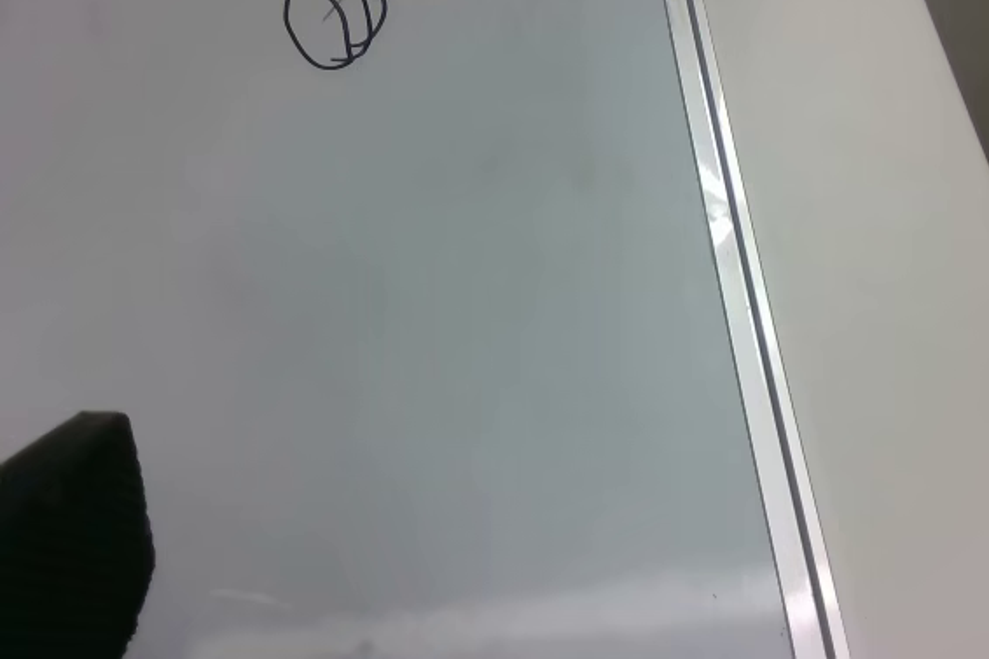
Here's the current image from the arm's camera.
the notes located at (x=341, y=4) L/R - Left.
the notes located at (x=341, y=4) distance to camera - 47.4 cm.
